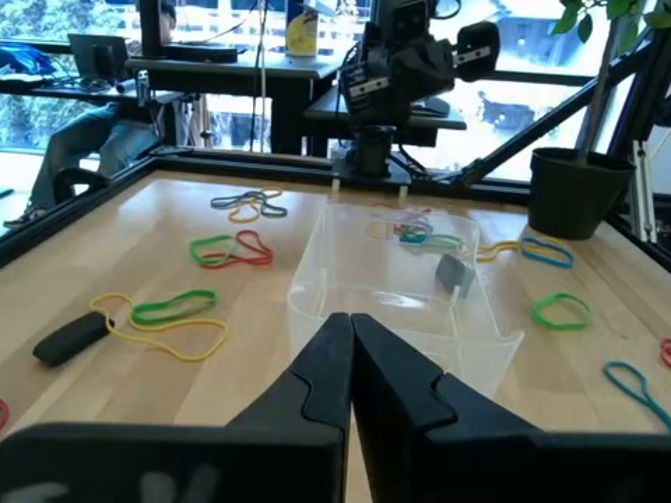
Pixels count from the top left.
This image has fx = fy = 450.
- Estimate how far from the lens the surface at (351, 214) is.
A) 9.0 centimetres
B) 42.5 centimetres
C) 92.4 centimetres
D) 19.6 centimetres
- B
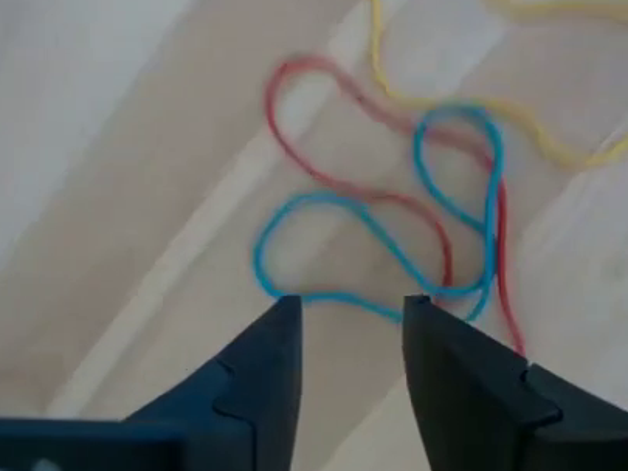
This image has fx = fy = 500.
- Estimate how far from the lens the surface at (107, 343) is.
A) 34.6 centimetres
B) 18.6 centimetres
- B
